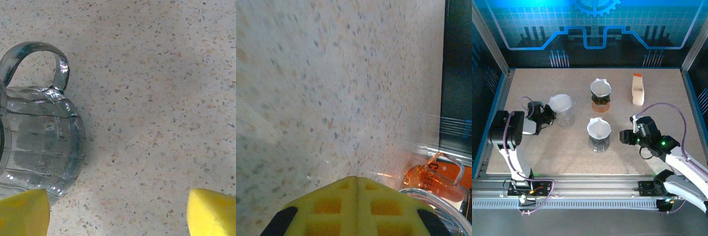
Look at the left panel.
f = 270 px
The straight-line distance between the gripper tips and the grey dripper at pixel x=4, y=148 is 8 cm.
